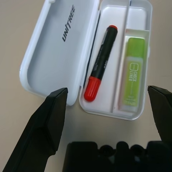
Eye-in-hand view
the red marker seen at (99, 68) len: 4.7 inches
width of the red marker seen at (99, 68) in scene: 0.6 inches
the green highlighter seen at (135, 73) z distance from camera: 7.9 inches
